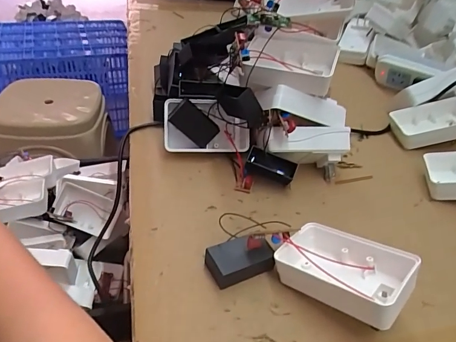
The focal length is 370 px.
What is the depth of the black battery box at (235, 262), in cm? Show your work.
Edge pixels: (208, 271), (270, 246)
Physical span ≈ 5.2 cm
Span in the image = √((270 - 208)² + (271 - 246)²) = 67 px
Depth = focal length · physical span / span in the image = 370 · 5.2 / 67 = 28.7 cm
